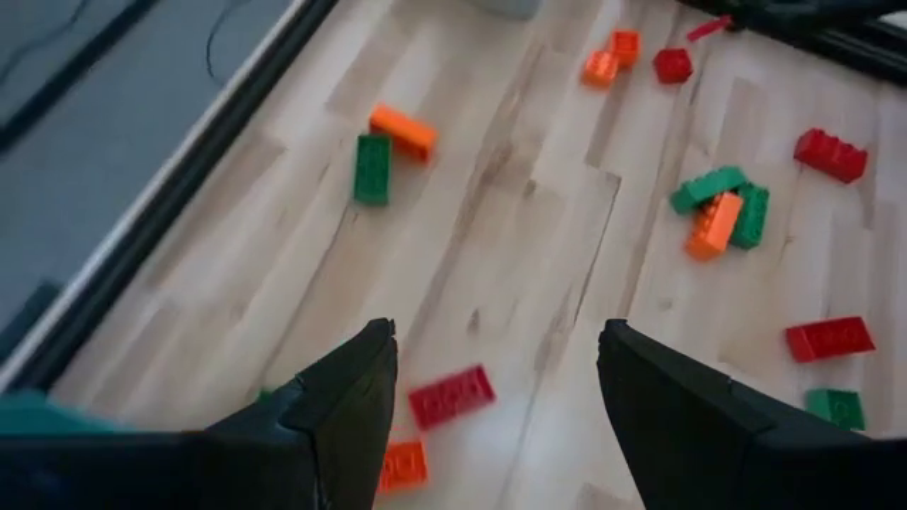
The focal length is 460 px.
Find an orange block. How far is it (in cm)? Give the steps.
Location: (716, 218)
Endpoints: (700, 259), (726, 193)
Size in the image = √((726 − 700)² + (259 − 193)²) = 71 px
True size ≈ 6.8 cm
Distance = focal length × true size / size in the image = 460 × 6.8 / 71 = 44.1 cm
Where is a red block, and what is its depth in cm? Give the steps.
Location: (451, 397)
Endpoints: (414, 412), (487, 382)
Size in the image = √((487 − 414)² + (412 − 382)²) = 79 px
True size ≈ 6.1 cm
Distance = focal length × true size / size in the image = 460 × 6.1 / 79 = 35.5 cm
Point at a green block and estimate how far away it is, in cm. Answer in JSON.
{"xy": [373, 153], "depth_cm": 42.5}
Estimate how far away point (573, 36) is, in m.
0.528
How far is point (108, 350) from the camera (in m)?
0.361
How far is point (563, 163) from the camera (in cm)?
46.6
